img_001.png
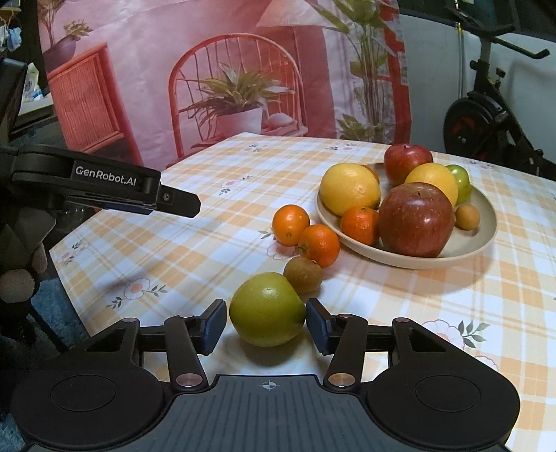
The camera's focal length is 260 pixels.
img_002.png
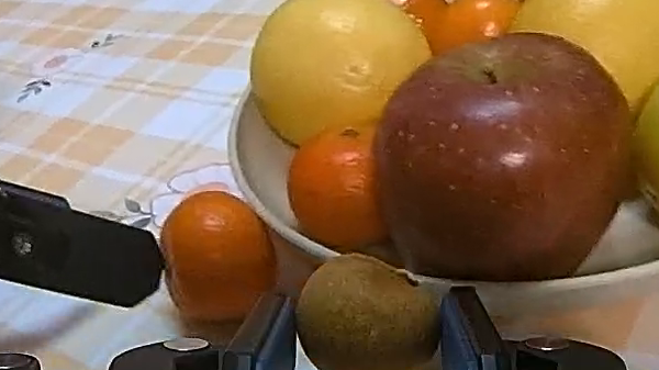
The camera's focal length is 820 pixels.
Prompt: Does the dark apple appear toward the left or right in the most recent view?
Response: right

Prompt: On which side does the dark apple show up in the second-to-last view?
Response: right

